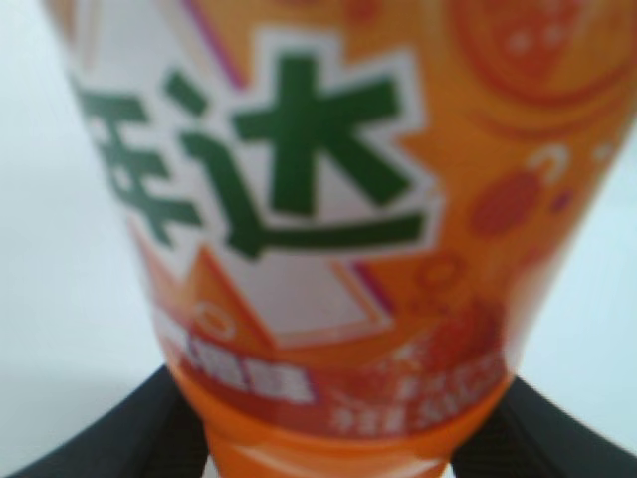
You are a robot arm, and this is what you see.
If I'm looking through this camera, how far away is the spot at column 629, row 289 (cm)? Answer in JSON. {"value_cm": 21.0}
Ranking the spot at column 33, row 289 and the spot at column 24, row 450 by distance from the camera, which comes out farther? Answer in JSON. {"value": "spot at column 33, row 289"}
How far does the camera sit from the spot at column 31, row 399 (cm)? Answer in JSON. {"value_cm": 16.7}
